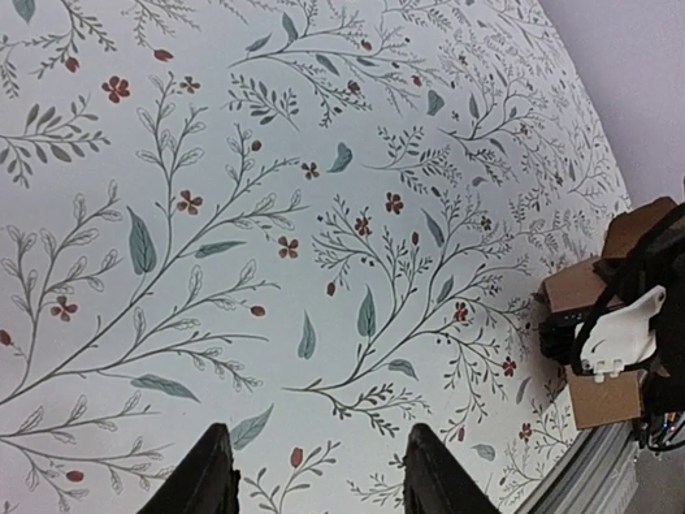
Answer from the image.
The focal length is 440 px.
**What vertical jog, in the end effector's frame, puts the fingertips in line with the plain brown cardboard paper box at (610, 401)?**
6.5 in down

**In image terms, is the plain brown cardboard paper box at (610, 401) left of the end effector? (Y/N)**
N

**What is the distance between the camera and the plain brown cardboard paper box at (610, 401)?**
11.1 in

